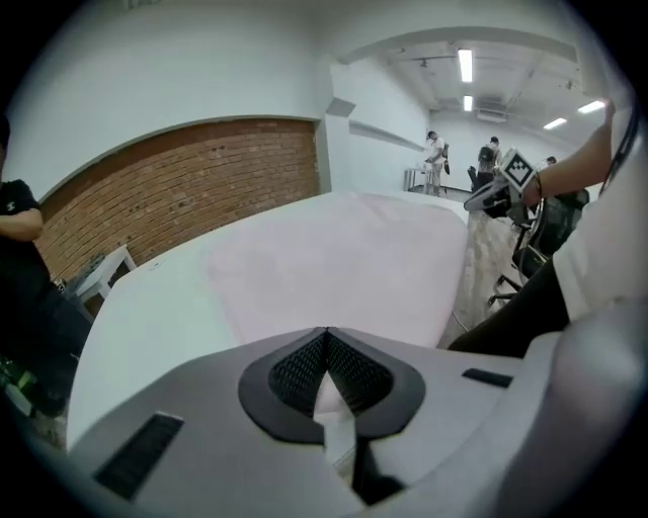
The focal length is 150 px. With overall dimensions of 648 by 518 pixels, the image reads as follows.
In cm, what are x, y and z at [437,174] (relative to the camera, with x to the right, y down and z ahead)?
(312.3, -222.0, 331.7)

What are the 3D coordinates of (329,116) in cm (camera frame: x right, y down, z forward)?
(6.7, -154.8, 135.5)

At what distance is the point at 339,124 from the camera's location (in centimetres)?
148.3

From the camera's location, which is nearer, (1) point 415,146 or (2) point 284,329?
(2) point 284,329

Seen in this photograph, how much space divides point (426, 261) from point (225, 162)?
1533 mm

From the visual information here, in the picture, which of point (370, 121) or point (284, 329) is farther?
point (370, 121)

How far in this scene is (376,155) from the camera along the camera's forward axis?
2499 millimetres

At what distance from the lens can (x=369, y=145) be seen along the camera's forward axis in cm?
226.3

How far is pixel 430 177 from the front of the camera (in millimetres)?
3616

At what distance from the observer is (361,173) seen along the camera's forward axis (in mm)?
2391

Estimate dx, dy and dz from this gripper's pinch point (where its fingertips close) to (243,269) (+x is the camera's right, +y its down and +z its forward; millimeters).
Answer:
(-146, -29, 136)

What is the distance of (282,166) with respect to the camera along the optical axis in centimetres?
143.7

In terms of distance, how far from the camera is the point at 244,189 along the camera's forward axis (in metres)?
1.260

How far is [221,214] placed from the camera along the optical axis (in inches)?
46.83

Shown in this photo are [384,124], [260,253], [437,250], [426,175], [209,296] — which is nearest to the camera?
[209,296]

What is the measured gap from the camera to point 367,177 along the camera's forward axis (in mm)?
2528

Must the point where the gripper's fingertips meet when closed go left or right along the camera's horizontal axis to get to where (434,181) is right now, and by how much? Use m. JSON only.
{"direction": "right", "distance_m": 3.099}

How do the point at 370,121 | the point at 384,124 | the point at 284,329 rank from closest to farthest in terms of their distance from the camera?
the point at 284,329, the point at 370,121, the point at 384,124

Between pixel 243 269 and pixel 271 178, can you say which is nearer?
pixel 243 269

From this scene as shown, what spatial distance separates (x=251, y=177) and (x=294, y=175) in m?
0.489

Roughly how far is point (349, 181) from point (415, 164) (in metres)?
3.904

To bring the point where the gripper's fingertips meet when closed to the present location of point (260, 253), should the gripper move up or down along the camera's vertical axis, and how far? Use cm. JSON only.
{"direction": "up", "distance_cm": 5.7}

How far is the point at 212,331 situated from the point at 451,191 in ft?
20.471

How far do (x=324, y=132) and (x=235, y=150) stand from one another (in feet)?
3.210

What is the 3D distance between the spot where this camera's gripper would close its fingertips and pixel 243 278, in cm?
17.9

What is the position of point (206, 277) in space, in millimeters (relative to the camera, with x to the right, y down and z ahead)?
(-213, 41, 236)

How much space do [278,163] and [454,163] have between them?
228.13 inches
